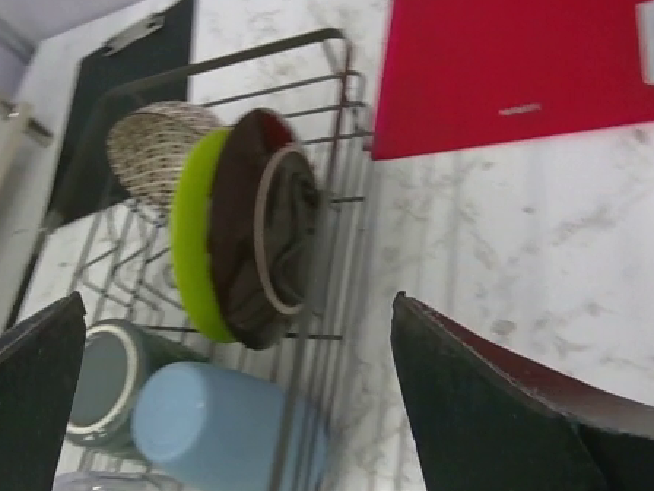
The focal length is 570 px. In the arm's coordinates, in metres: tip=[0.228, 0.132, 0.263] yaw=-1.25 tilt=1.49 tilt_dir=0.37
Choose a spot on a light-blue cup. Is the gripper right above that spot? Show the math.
Light-blue cup: at (206, 420)
Spot straight below the gripper: (484, 478)
Error right in the picture ≈ -0.099 m
Error up in the picture ≈ 0.018 m
Picture right, in the arm's axes = (cos(yaw), sin(yaw)) = (cos(-1.25), sin(-1.25)) = (0.315, -0.949)
Picture up, in the arm's axes = (-sin(yaw), cos(yaw)) = (0.949, 0.315)
Move = error right × picture right + error up × picture up = -0.099 × (0.315, -0.949) + 0.018 × (0.949, 0.315) = (-0.014, 0.100) m
Goal = tip + move = (0.228, 0.132) + (-0.014, 0.100) = (0.214, 0.232) m
Length of the move = √((-0.014)² + 0.100²) = 0.101 m
Lined up (within 0.02 m)? 0.101 ≥ 0.02, so no
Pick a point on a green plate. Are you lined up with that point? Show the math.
Green plate: at (190, 214)
Spot straight below the gripper: (484, 478)
Error right in the picture ≈ -0.103 m
Error up in the picture ≈ 0.137 m
Picture right, in the arm's axes = (cos(yaw), sin(yaw)) = (cos(-1.25), sin(-1.25)) = (0.315, -0.949)
Picture up, in the arm's axes = (-sin(yaw), cos(yaw)) = (0.949, 0.315)
Move = error right × picture right + error up × picture up = -0.103 × (0.315, -0.949) + 0.137 × (0.949, 0.315) = (0.098, 0.141) m
Goal = tip + move = (0.228, 0.132) + (0.098, 0.141) = (0.326, 0.273) m
Length of the move = √(0.098² + 0.141²) = 0.172 m
Lined up (within 0.02 m)? 0.172 ≥ 0.02, so no
